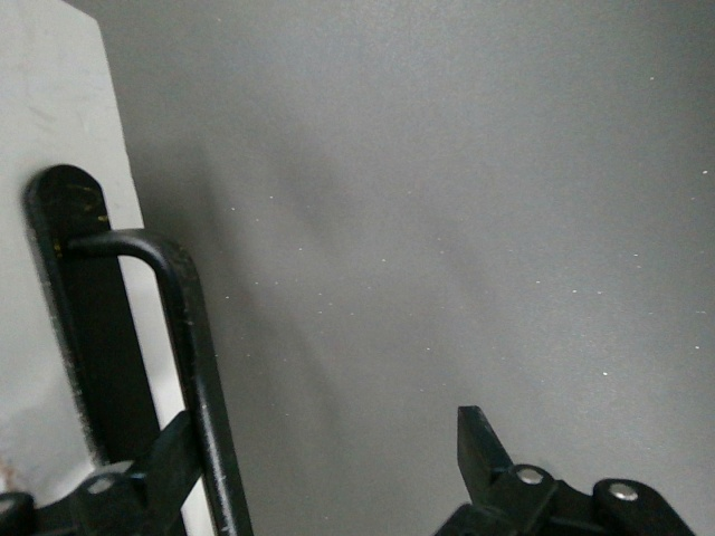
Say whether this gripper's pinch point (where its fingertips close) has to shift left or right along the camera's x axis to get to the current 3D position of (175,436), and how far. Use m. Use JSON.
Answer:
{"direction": "left", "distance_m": 0.046}

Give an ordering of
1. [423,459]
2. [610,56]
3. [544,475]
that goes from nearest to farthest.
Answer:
[544,475], [610,56], [423,459]

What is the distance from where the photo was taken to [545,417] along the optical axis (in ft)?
0.969

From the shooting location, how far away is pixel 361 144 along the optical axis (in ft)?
0.873

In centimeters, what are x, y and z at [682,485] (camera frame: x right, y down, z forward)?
(22.2, 14.7, 29.7)

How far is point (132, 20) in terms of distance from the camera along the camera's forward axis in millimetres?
261

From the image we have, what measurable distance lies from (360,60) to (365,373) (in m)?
0.200

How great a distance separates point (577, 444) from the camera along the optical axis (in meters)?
0.298

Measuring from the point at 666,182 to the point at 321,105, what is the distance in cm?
21.2

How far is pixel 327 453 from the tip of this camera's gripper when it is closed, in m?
0.169

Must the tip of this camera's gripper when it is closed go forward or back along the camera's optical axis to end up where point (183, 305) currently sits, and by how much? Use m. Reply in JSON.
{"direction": "back", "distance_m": 0.041}

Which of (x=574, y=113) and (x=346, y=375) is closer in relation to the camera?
(x=574, y=113)

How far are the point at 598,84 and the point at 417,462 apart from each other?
272 millimetres

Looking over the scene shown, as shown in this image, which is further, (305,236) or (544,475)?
(305,236)

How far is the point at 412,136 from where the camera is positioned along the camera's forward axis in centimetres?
26.3

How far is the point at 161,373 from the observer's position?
0.159m

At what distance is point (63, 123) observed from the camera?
13.9 centimetres

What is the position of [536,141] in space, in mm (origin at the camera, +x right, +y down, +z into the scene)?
(105, -78, 257)

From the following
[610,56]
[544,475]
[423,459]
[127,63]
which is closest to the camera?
[544,475]

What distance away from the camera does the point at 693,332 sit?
0.898ft

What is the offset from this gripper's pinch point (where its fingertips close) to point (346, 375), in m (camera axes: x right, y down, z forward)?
(0.001, 0.009, 0.137)

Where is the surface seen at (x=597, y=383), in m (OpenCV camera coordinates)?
(0.158, 0.074, 0.287)

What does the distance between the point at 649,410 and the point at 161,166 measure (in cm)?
36.2

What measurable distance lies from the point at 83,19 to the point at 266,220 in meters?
0.147

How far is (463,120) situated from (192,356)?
0.679 ft

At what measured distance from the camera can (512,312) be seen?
281mm
